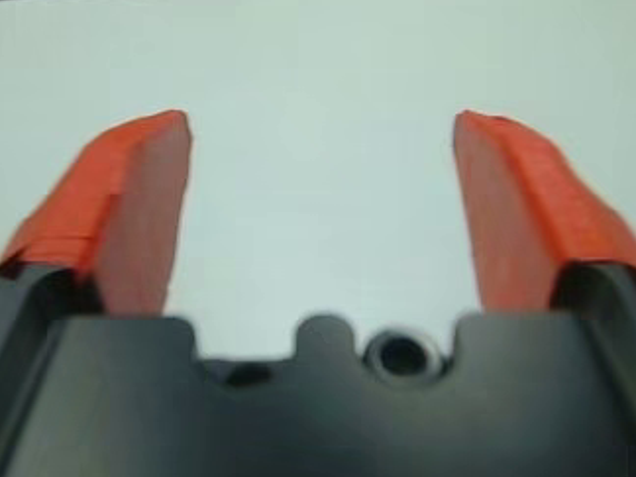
[request] Pixel column 511, row 36 and pixel column 348, row 175: which is further from the camera?
[A] pixel column 348, row 175
[B] pixel column 511, row 36
[reply] [B]
[request] Estimate depth: pixel column 197, row 387.
[A] 56mm
[B] 146mm
[C] 35mm
[D] 91mm
[reply] [A]
[request] i need the depth for pixel column 216, row 179
[A] 173mm
[B] 345mm
[C] 87mm
[D] 688mm
[reply] [B]
